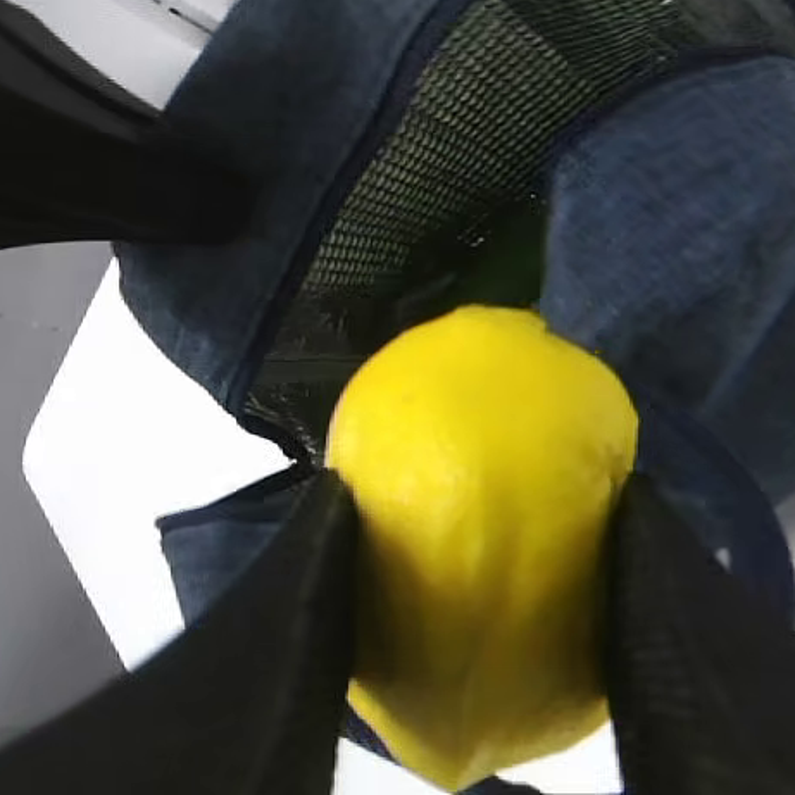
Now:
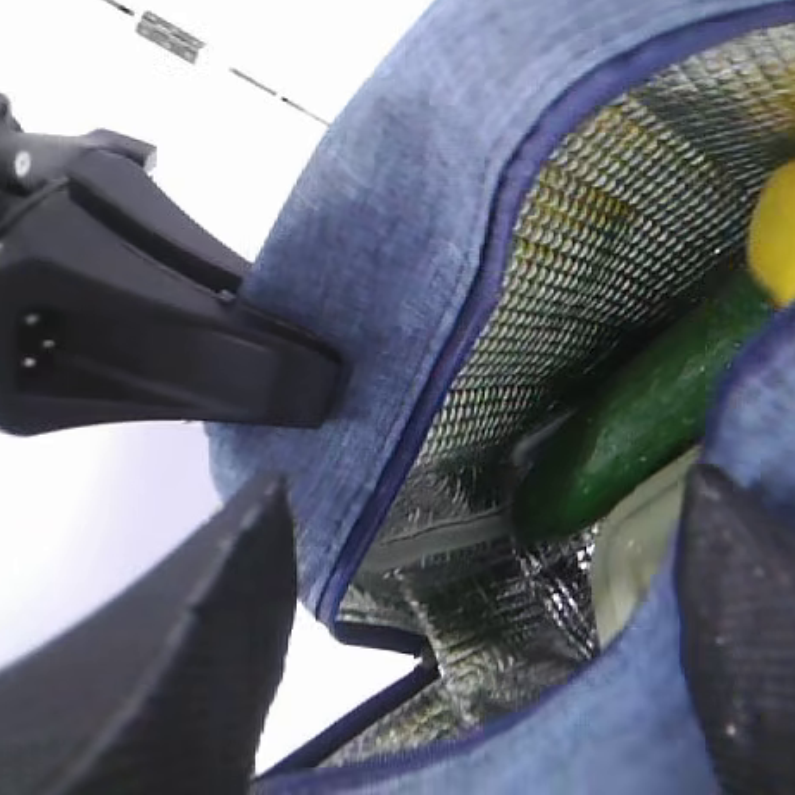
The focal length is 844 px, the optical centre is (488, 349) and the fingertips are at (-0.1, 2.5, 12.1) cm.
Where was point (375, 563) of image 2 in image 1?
[267, 374]
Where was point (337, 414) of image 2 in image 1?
[241, 235]
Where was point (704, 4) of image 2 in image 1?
out of view
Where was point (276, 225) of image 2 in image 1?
[193, 71]
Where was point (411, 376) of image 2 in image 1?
[306, 202]
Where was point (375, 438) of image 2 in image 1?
[274, 256]
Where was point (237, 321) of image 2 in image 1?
[154, 147]
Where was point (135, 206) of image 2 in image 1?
[48, 47]
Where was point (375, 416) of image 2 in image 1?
[275, 236]
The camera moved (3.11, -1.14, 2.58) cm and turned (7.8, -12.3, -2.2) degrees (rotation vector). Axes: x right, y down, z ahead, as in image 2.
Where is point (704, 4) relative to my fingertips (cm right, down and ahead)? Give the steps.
In image 1: out of view, so can't triangulate
Depth by eye ≈ 12.4 cm
Right of the camera = (x − centre x) × depth ÷ focal length = (704 − 488) × 12.4 ÷ 844 = 3.2 cm
Down from the camera = (y − centre y) × depth ÷ focal length = (4 − 349) × 12.4 ÷ 844 = -5.1 cm
Offset = (right, down, depth) − fingertips = (3.2, -5.1, 12.4) − (-0.1, 2.5, 12.1) = (3.3, -7.6, 0.3) cm
Between the fingers? no
